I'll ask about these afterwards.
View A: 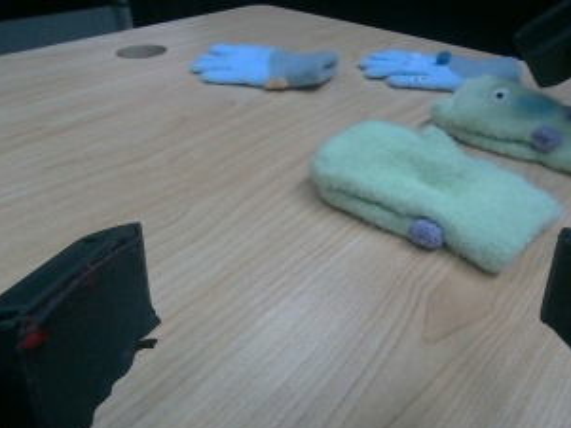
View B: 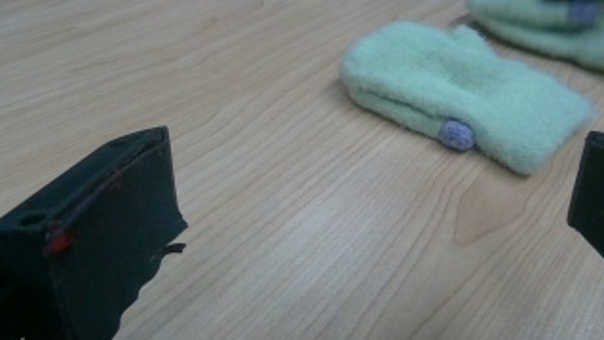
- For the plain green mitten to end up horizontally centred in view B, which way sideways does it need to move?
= left
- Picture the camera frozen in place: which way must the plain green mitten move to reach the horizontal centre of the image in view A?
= left
